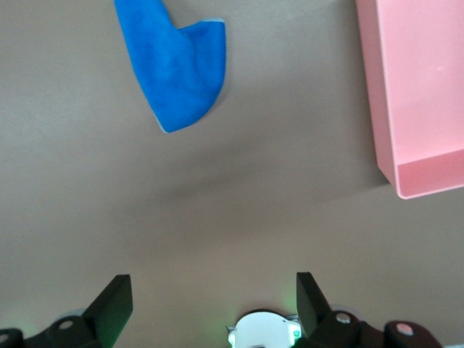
| wrist cam up-down from the gripper's centerline to the blue cloth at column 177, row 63 | 20.6 cm up |
| end effector lateral offset to the blue cloth | 7.7 cm to the left |
